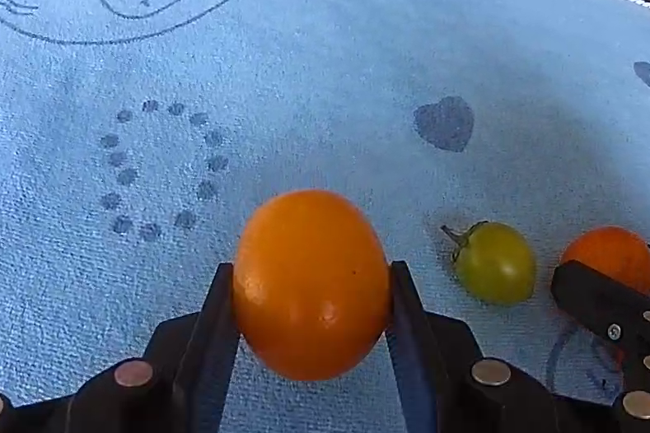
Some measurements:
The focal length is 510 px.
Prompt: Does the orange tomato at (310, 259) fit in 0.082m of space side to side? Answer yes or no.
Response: Yes

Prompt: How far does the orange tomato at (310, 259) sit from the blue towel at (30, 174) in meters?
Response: About 0.127m

